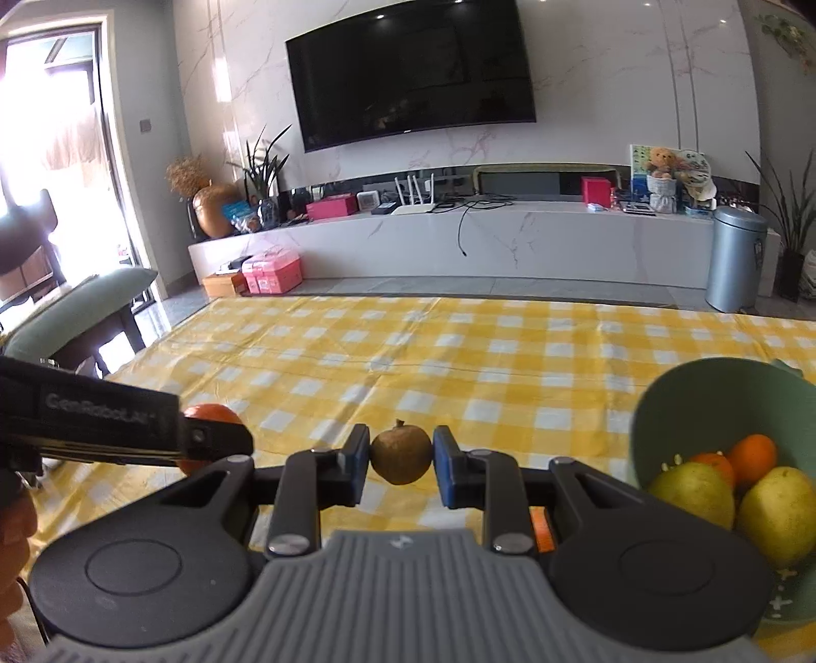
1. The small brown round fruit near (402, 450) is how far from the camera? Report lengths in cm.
12.6 cm
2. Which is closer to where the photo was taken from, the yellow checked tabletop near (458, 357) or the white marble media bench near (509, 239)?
The yellow checked tabletop
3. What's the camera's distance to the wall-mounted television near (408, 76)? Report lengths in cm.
146.2 cm
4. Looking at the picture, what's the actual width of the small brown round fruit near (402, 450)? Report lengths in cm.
2.2 cm
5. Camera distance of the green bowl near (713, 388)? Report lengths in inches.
7.7 in
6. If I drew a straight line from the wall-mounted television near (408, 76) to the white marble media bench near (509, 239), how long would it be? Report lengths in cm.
91.0 cm
